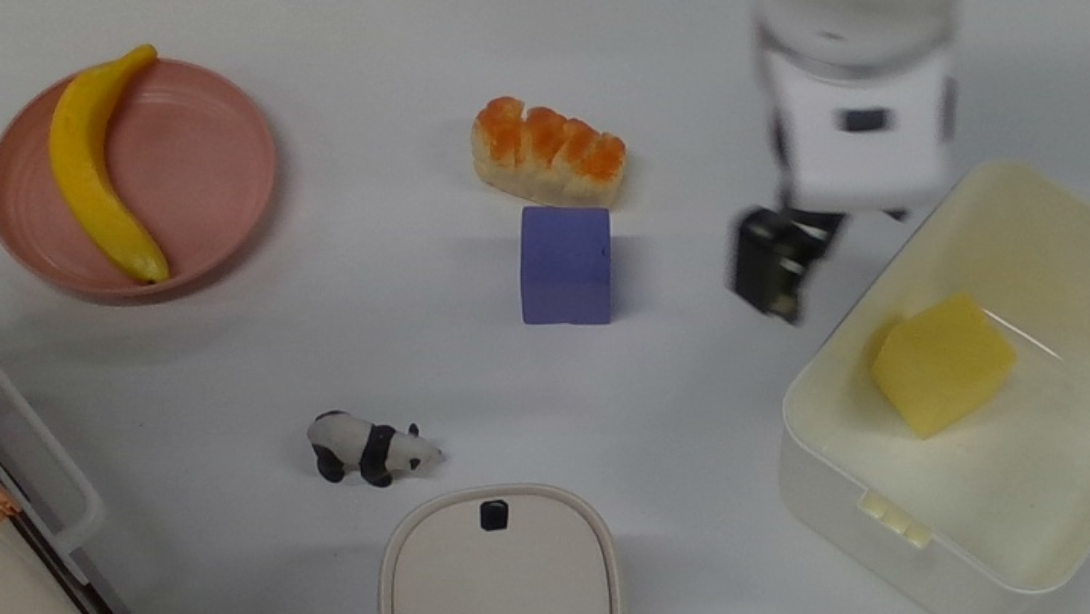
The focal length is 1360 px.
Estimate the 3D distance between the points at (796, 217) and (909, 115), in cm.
12.0
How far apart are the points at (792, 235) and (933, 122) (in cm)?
14.9
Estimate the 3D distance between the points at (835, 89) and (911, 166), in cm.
4.6
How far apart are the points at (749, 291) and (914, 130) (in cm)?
16.4
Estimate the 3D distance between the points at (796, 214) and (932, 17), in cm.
14.8
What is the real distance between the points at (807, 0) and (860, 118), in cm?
5.5
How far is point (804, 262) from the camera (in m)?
0.703
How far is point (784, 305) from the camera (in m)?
0.742
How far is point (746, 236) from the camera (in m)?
0.673
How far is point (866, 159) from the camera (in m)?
0.564
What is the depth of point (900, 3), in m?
0.528
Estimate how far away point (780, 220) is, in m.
0.669
